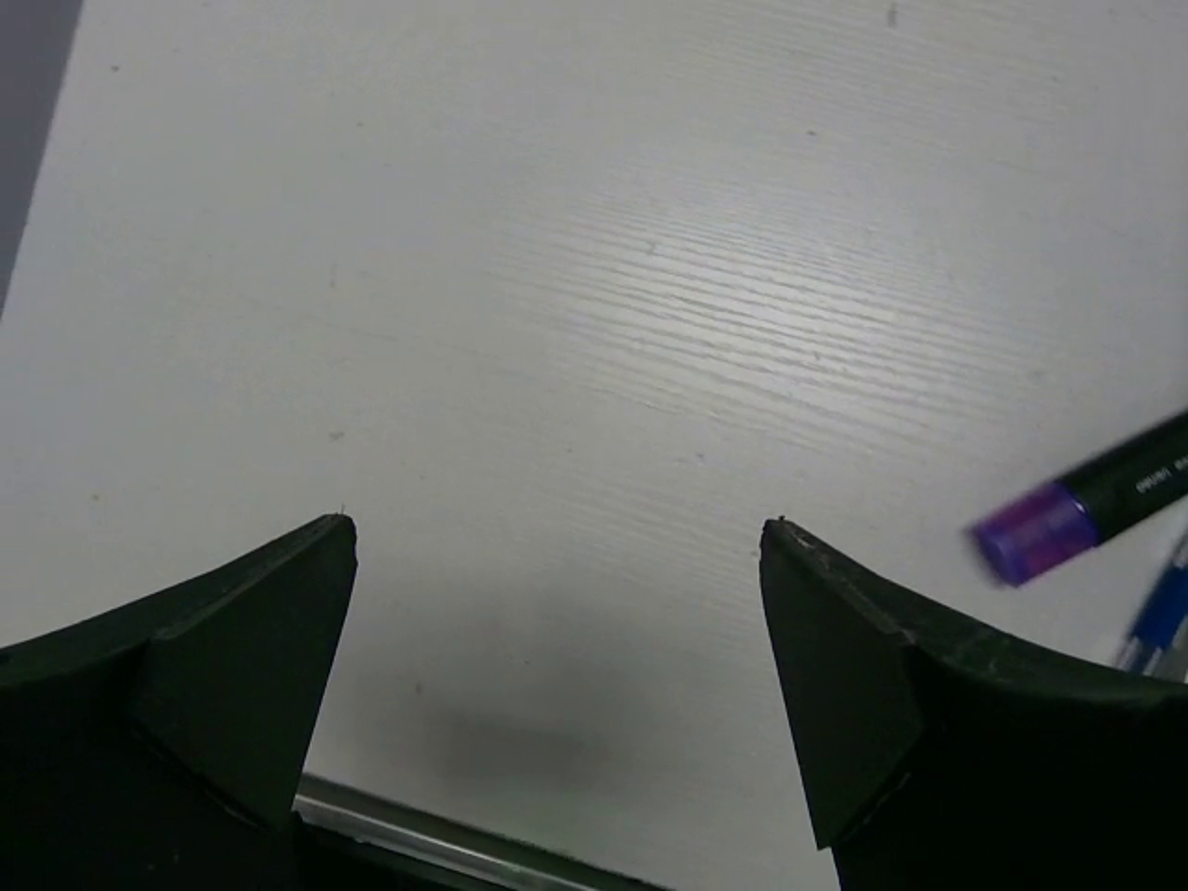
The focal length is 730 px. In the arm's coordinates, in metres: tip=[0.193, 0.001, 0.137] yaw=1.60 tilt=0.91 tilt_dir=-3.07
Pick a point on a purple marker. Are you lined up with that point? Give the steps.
Purple marker: pixel (1116, 490)
Going straight down, the gripper lands at: (585, 505)
Gap right in the image ≈ 0.185 m
Gap up in the image ≈ 0.007 m
Image right, in the arm's axes = (cos(yaw), sin(yaw)) = (cos(1.60), sin(1.60)) = (-0.029, 1.000)
Image up, in the arm's axes = (-sin(yaw), cos(yaw)) = (-1.000, -0.029)
Move = gap right × image right + gap up × image up = 0.185 × (-0.029, 1.000) + 0.007 × (-1.000, -0.029) = (-0.012, 0.185) m
Goal = tip + move = (0.193, 0.001) + (-0.012, 0.185) = (0.181, 0.186) m
Length of the move = √((-0.012)² + 0.185²) = 0.185 m
Lined up (within 0.02 m)? 0.185 ≥ 0.02, so no
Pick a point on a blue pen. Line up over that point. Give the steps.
Blue pen: pixel (1157, 648)
Going straight down, the gripper lands at: (585, 505)
Gap right in the image ≈ 0.206 m
Gap up in the image ≈ -0.050 m
Image right, in the arm's axes = (cos(yaw), sin(yaw)) = (cos(1.60), sin(1.60)) = (-0.029, 1.000)
Image up, in the arm's axes = (-sin(yaw), cos(yaw)) = (-1.000, -0.029)
Move = gap right × image right + gap up × image up = 0.206 × (-0.029, 1.000) + (-0.050) × (-1.000, -0.029) = (0.044, 0.207) m
Goal = tip + move = (0.193, 0.001) + (0.044, 0.207) = (0.237, 0.208) m
Length of the move = √(0.044² + 0.207²) = 0.212 m
Already lined up (within 0.02 m)? 0.212 ≥ 0.02, so no
